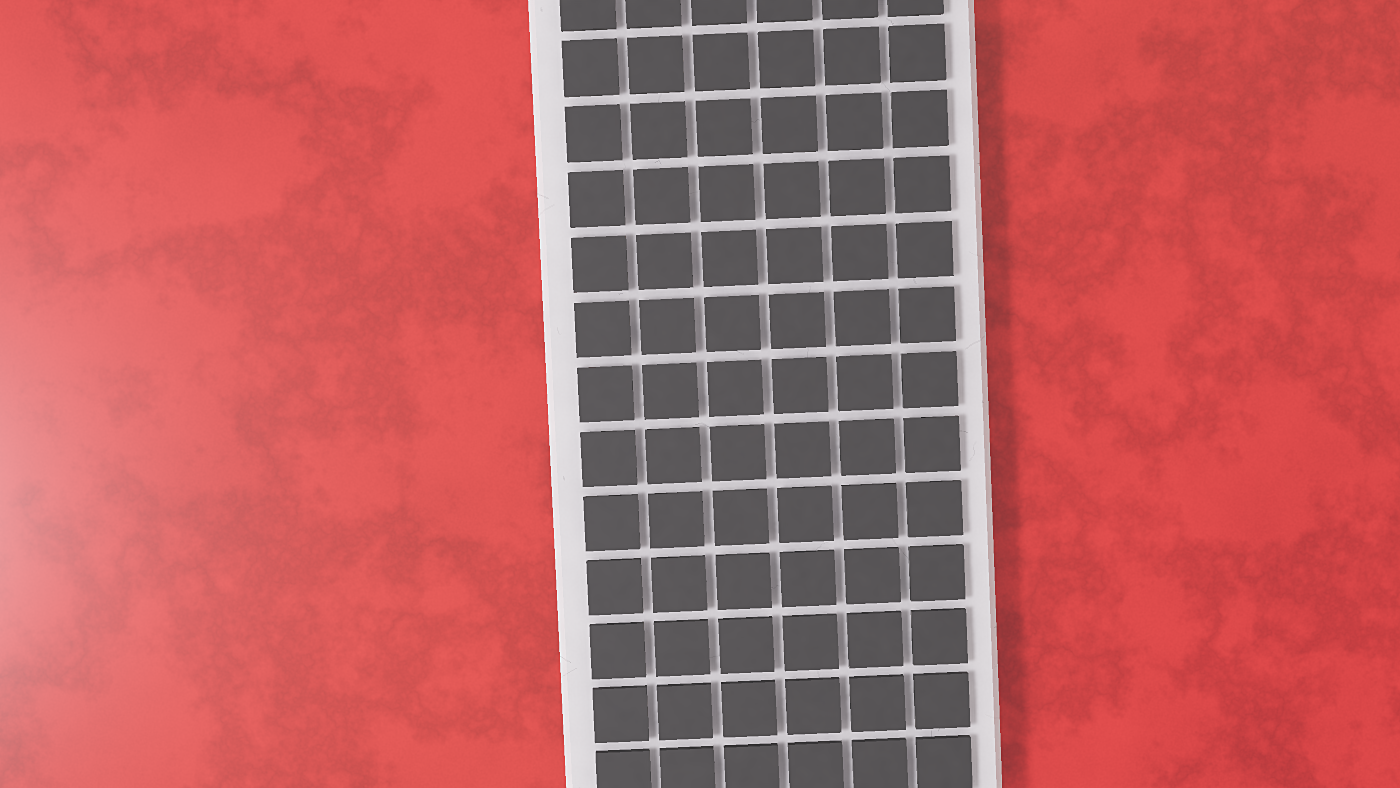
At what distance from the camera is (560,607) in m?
0.53

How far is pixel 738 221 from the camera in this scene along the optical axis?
51.9 cm

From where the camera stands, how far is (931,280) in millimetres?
519

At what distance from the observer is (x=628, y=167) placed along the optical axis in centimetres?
51.8

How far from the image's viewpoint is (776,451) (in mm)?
519

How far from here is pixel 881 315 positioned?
1.695ft

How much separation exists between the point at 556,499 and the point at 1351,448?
240mm

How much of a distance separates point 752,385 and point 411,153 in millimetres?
124

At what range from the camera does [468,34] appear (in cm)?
53.0

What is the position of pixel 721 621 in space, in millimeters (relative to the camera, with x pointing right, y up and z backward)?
(6, -67, -521)

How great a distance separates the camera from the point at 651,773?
52.7 centimetres

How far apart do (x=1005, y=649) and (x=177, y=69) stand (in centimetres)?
30.5

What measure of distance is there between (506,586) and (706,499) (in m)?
0.07

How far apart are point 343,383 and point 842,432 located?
0.15m

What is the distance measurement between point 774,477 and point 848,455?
23 mm

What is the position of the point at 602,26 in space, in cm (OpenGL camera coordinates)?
(-2.8, 10.6, -51.3)

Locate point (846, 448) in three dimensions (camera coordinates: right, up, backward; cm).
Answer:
(4.3, -1.6, -51.9)

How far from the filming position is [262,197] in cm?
53.3
